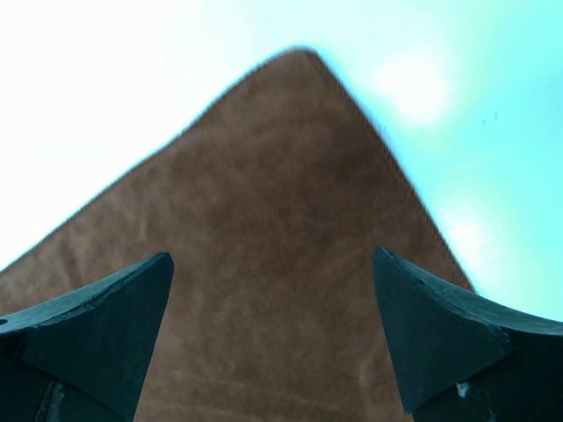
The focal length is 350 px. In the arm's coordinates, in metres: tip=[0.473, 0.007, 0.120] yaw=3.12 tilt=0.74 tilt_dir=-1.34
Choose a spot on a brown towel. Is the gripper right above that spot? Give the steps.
Brown towel: at (270, 202)
Going straight down, the gripper lands at: (305, 221)
Error right in the picture ≈ -0.024 m
Error up in the picture ≈ 0.012 m
Picture right, in the arm's axes = (cos(yaw), sin(yaw)) = (cos(3.12), sin(3.12)) = (-1.000, 0.022)
Picture up, in the arm's axes = (-sin(yaw), cos(yaw)) = (-0.022, -1.000)
Move = error right × picture right + error up × picture up = -0.024 × (-1.000, 0.022) + 0.012 × (-0.022, -1.000) = (0.024, -0.013) m
Target = tip + move = (0.473, 0.007) + (0.024, -0.013) = (0.497, -0.006) m
Distance to move = √(0.024² + (-0.013)²) = 0.027 m
Lined up (within 0.02 m)? 0.027 ≥ 0.02, so no
